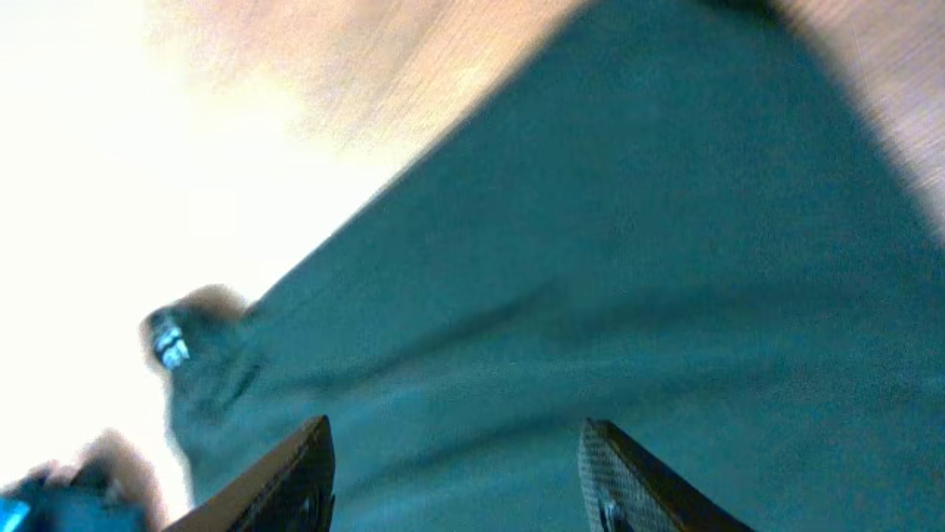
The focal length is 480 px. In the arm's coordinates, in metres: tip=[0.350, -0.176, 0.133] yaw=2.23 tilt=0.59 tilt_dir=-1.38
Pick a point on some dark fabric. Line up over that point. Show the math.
Dark fabric: pixel (647, 260)
Going straight down, the gripper lands at: (635, 294)
Error right in the image ≈ 0.005 m
Error up in the image ≈ 0.016 m
Image right, in the arm's axes = (cos(yaw), sin(yaw)) = (cos(2.23), sin(2.23)) = (-0.612, 0.790)
Image up, in the arm's axes = (-sin(yaw), cos(yaw)) = (-0.790, -0.612)
Move = error right × image right + error up × image up = 0.005 × (-0.612, 0.790) + 0.016 × (-0.790, -0.612) = (-0.016, -0.006) m
Target = tip + move = (0.350, -0.176) + (-0.016, -0.006) = (0.334, -0.182) m
Length of the move = √((-0.016)² + (-0.006)²) = 0.017 m
Lined up already (within 0.02 m)? 0.017 < 0.02, so yes
